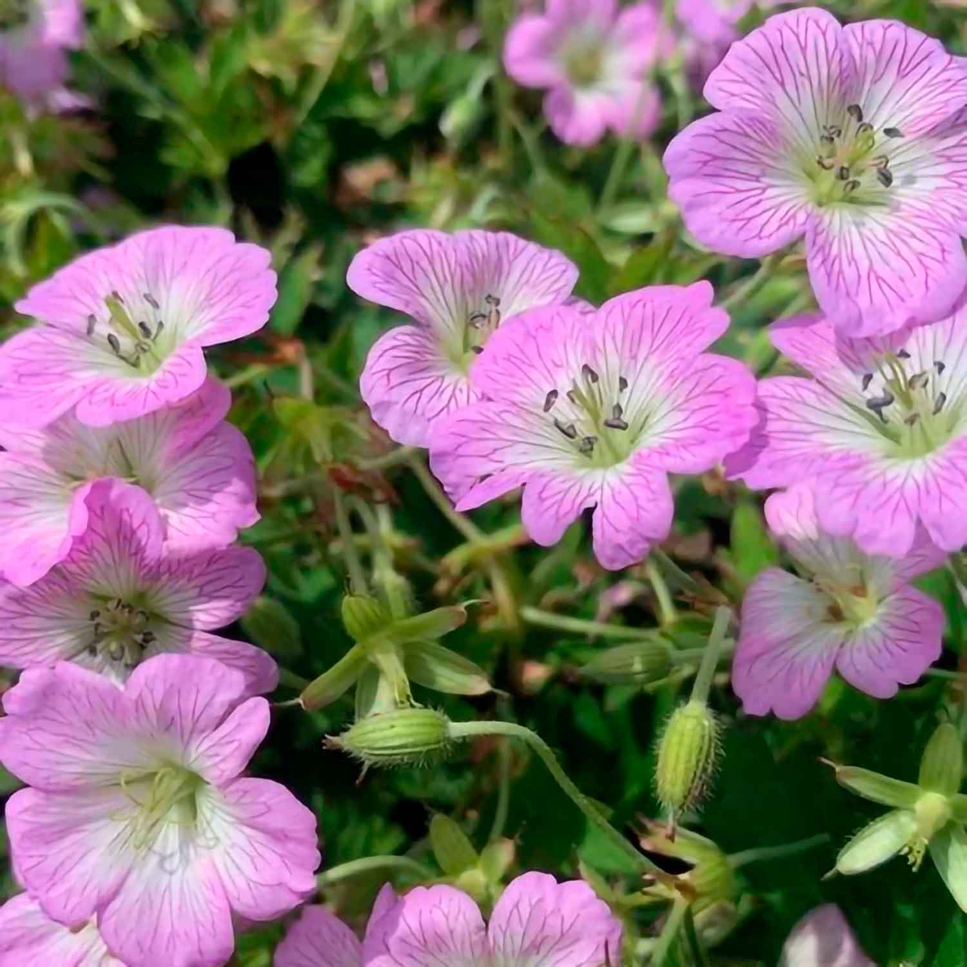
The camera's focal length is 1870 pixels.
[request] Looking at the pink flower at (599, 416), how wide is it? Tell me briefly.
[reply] Just about 3.0 cm.
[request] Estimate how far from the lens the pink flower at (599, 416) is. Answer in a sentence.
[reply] The depth is 18.1 cm.
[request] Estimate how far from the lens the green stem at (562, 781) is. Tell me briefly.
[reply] Roughly 17.3 cm from the viewpoint.
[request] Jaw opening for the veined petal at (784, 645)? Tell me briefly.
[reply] Somewhere near 0.9 cm.
